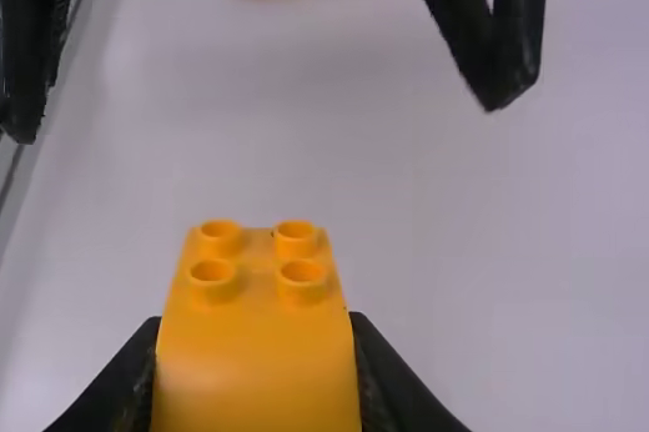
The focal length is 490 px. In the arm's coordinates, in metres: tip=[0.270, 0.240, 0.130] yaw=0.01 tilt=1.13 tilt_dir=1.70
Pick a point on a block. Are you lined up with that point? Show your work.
Block: at (255, 358)
Going straight down, the gripper lands at: (257, 342)
Error right in the picture ≈ 0.005 m
Error up in the picture ≈ -0.009 m
Picture right, in the arm's axes = (cos(yaw), sin(yaw)) = (cos(0.01), sin(0.01)) = (1.000, 0.010)
Picture up, in the arm's axes = (-sin(yaw), cos(yaw)) = (-0.010, 1.000)
Move = error right × picture right + error up × picture up = 0.005 × (1.000, 0.010) + (-0.009) × (-0.010, 1.000) = (0.005, -0.009) m
New position = tip + move = (0.270, 0.240) + (0.005, -0.009) = (0.275, 0.231) m
Distance to move = √(0.005² + (-0.009)²) = 0.010 m
Lined up (within 0.02 m)? 0.010 < 0.02, so yes
